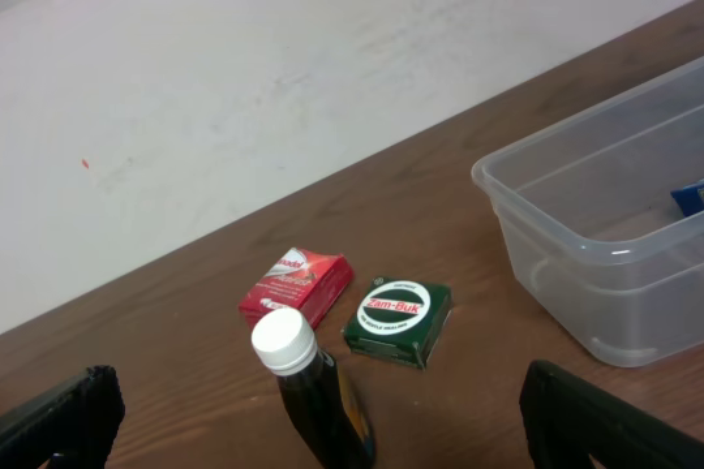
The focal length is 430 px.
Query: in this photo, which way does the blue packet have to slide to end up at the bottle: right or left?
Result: Left
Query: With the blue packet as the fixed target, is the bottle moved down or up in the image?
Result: Up
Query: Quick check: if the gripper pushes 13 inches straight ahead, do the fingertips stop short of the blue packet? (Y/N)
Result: N
